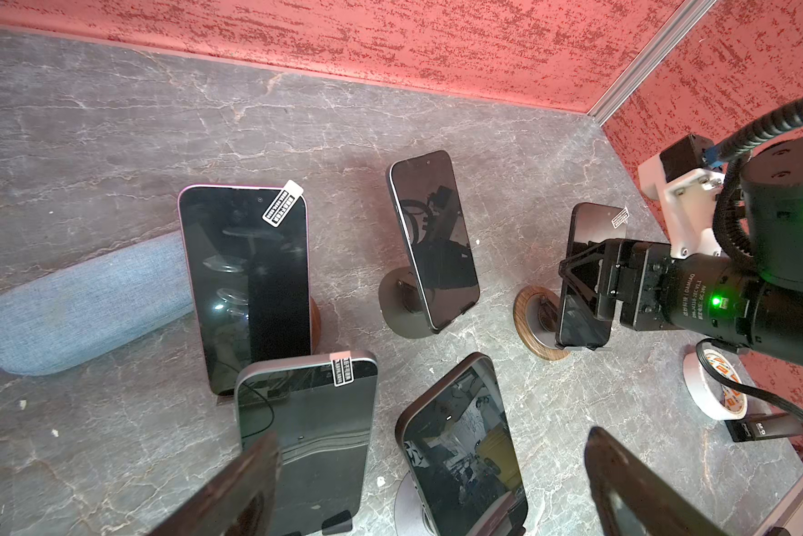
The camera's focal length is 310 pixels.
(1) What's the horizontal offset of the dark phone at (453, 437) from the tool tip in this view?
Solution: From here, 0.013 metres to the right.
(2) Tell me the sideways distance I'd have to cover to line up with the black phone at (423, 186).
Solution: For the black phone at (423, 186): 0.006 metres to the left.
(3) what is distance of the black phone at (423, 186) to the camera
Solution: Looks like 0.267 metres.
(4) What distance separates the dark phone at (453, 437) from the camera?
Solution: I'd estimate 0.179 metres.
